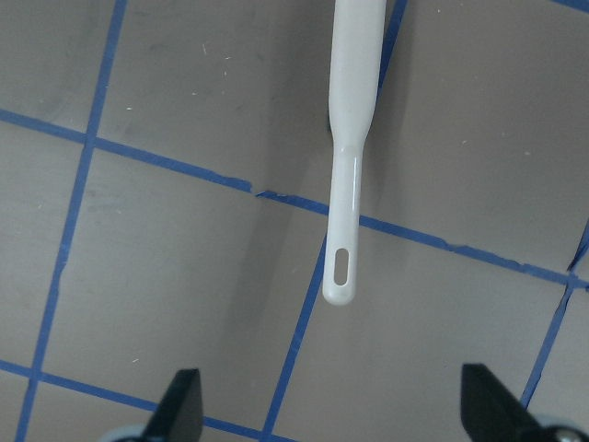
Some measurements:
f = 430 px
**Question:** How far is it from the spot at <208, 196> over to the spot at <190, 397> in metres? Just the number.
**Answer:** 0.280

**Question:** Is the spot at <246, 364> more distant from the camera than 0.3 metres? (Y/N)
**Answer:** Y.

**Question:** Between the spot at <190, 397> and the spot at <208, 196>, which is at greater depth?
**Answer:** spot at <208, 196>

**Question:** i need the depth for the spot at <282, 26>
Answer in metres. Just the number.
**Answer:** 0.376

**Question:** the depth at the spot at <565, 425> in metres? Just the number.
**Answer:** 0.429

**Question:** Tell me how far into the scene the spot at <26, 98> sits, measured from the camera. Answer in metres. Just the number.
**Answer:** 0.384

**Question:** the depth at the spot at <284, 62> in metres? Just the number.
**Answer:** 0.380

